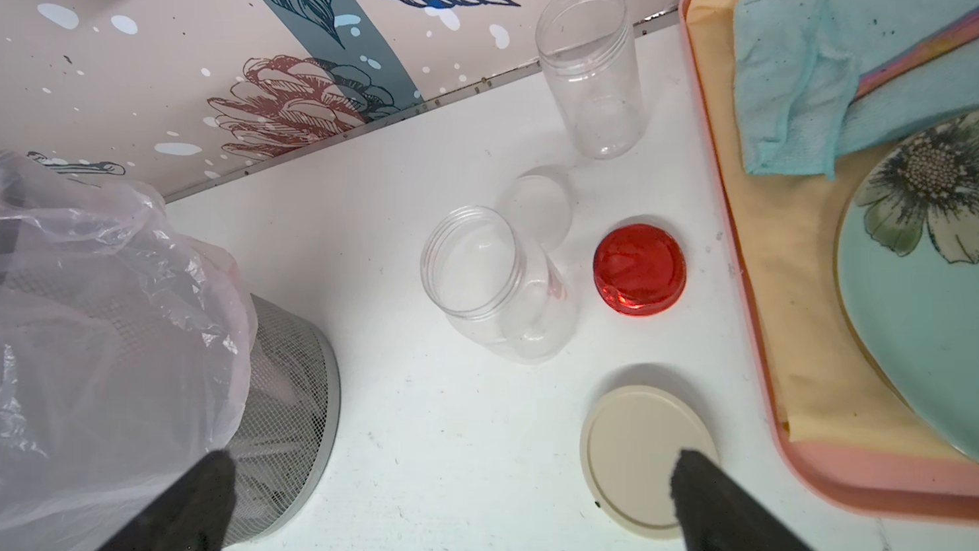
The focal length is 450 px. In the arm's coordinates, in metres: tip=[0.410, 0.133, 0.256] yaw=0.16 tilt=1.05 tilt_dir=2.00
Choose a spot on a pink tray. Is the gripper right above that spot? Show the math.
Pink tray: at (872, 481)
Going straight down, the gripper lands at: (610, 489)
Gap right in the image ≈ 0.133 m
Gap up in the image ≈ 0.003 m
Image right, in the arm's axes = (cos(yaw), sin(yaw)) = (cos(0.16), sin(0.16)) = (0.987, 0.159)
Image up, in the arm's axes = (-sin(yaw), cos(yaw)) = (-0.159, 0.987)
Move = gap right · image right + gap up · image up = 0.133 · (0.987, 0.159) + 0.003 · (-0.159, 0.987) = (0.131, 0.024) m
Target = tip + move = (0.410, 0.133) + (0.131, 0.024) = (0.541, 0.157) m
Distance to move = √(0.131² + 0.024²) = 0.133 m
Lined up (within 0.02 m)? 0.133 ≥ 0.02, so no
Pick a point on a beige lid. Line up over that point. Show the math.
Beige lid: at (639, 429)
Going straight down, the gripper lands at: (610, 489)
Gap right in the image ≈ 0.023 m
Gap up in the image ≈ 0.031 m
Image right, in the arm's axes = (cos(yaw), sin(yaw)) = (cos(0.16), sin(0.16)) = (0.987, 0.159)
Image up, in the arm's axes = (-sin(yaw), cos(yaw)) = (-0.159, 0.987)
Move = gap right · image right + gap up · image up = 0.023 · (0.987, 0.159) + 0.031 · (-0.159, 0.987) = (0.018, 0.034) m
Target = tip + move = (0.410, 0.133) + (0.018, 0.034) = (0.428, 0.167) m
Distance to move = √(0.018² + 0.034²) = 0.038 m
Already lined up (within 0.02 m)? 0.038 ≥ 0.02, so no
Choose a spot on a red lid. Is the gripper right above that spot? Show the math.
Red lid: at (639, 261)
Going straight down, the gripper lands at: (610, 489)
Gap right in the image ≈ 0.044 m
Gap up in the image ≈ 0.134 m
Image right, in the arm's axes = (cos(yaw), sin(yaw)) = (cos(0.16), sin(0.16)) = (0.987, 0.159)
Image up, in the arm's axes = (-sin(yaw), cos(yaw)) = (-0.159, 0.987)
Move = gap right · image right + gap up · image up = 0.044 · (0.987, 0.159) + 0.134 · (-0.159, 0.987) = (0.022, 0.139) m
Target = tip + move = (0.410, 0.133) + (0.022, 0.139) = (0.432, 0.272) m
Distance to move = √(0.022² + 0.139²) = 0.141 m
Lined up (within 0.02 m)? 0.141 ≥ 0.02, so no
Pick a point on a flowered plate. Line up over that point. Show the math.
Flowered plate: at (960, 231)
Going straight down, the gripper lands at: (610, 489)
Gap right in the image ≈ 0.212 m
Gap up in the image ≈ 0.118 m
Image right, in the arm's axes = (cos(yaw), sin(yaw)) = (cos(0.16), sin(0.16)) = (0.987, 0.159)
Image up, in the arm's axes = (-sin(yaw), cos(yaw)) = (-0.159, 0.987)
Move = gap right · image right + gap up · image up = 0.212 · (0.987, 0.159) + 0.118 · (-0.159, 0.987) = (0.190, 0.150) m
Target = tip + move = (0.410, 0.133) + (0.190, 0.150) = (0.600, 0.283) m
Distance to move = √(0.190² + 0.150²) = 0.242 m
Already lined up (within 0.02 m)? 0.242 ≥ 0.02, so no
